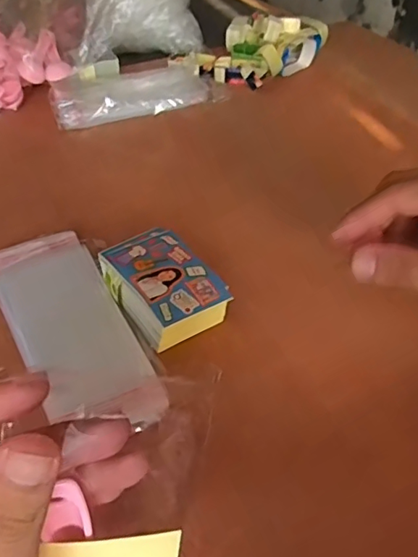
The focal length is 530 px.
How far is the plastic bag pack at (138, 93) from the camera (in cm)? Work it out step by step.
Opposite edges: (56, 119), (224, 87)
Physical size: about 23.7 cm
Size in pixels = sqrt((224 - 56)^2 + (119 - 87)^2) = 171 px
Depth = focal length * physical size / size in pixels = 530 * 23.7 / 171 = 73.5 cm
